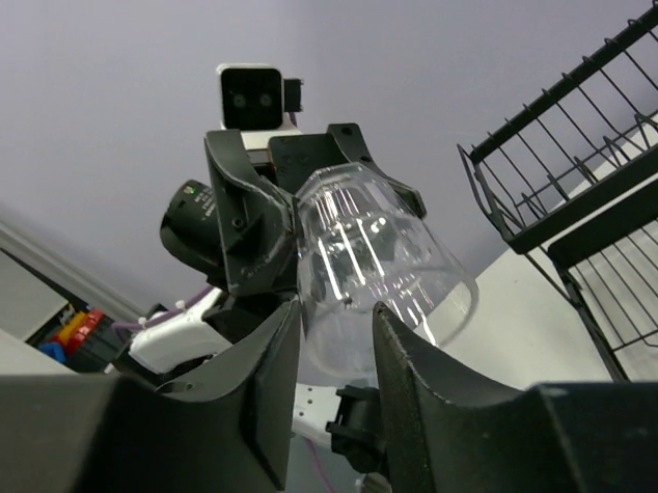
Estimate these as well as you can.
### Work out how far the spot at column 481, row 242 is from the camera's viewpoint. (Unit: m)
0.742 m.

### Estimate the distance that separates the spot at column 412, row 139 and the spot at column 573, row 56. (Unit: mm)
Around 281 mm.

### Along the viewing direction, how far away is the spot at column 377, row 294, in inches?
Depth: 5.6 in.

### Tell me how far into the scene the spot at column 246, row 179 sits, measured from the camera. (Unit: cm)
About 21.5 cm.

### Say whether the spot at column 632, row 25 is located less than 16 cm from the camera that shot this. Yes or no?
No

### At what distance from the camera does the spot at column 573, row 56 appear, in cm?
It's 63.4 cm away.

